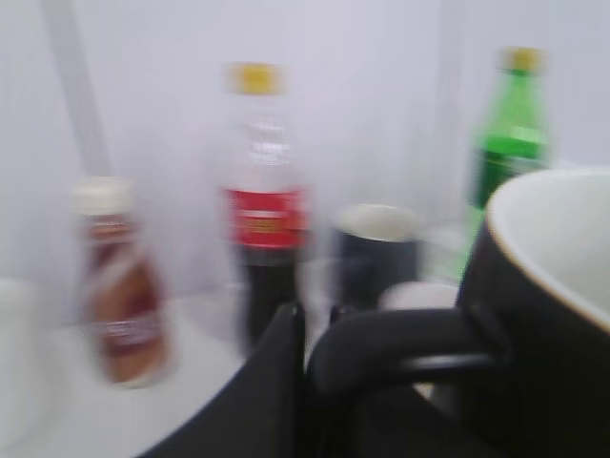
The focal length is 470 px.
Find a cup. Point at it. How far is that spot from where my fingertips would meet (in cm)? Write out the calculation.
Where the fingertips would meet: at (313, 336), depth ≈ 12.0 cm
Cup: at (377, 245), depth ≈ 41.5 cm
Forward = object depth − fingertip depth = 41.5 − 12.0 = 29.5 cm
Right of the fingertips ≈ 6.2 cm
Down from the fingertips ≈ -0.3 cm
Straight-line distance = √(forward² + right² + down²) = √(29.5² + 6.2² + (-0.3)²) = 30.1 cm
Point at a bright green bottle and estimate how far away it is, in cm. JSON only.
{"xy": [513, 145], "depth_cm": 43.0}
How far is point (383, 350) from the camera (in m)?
0.073
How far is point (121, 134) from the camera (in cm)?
39.9
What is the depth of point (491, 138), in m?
0.440
